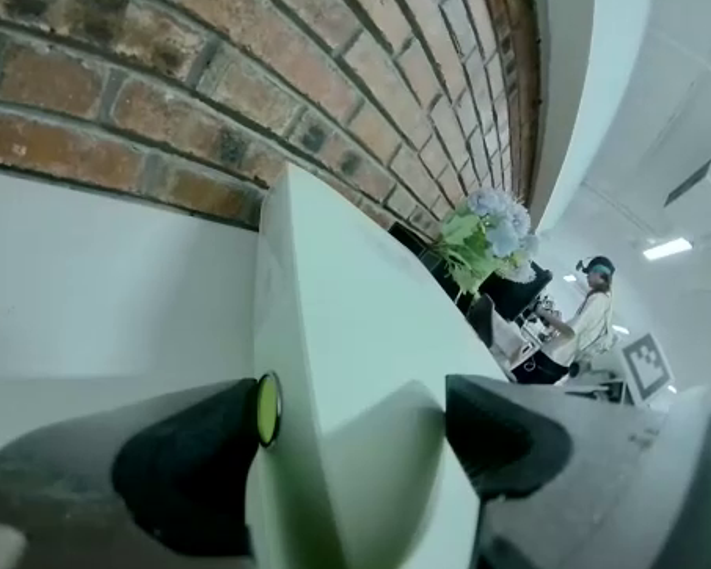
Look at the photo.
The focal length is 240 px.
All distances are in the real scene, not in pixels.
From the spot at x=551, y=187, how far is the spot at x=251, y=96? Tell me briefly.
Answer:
Approximately 1.210 m.
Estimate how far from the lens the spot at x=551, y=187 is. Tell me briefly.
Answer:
Roughly 0.836 m.
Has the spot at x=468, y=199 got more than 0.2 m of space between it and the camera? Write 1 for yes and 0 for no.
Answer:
1
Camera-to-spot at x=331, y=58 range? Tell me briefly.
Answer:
Its depth is about 0.191 m.
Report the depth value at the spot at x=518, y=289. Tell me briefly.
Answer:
Roughly 1.584 m from the viewpoint.
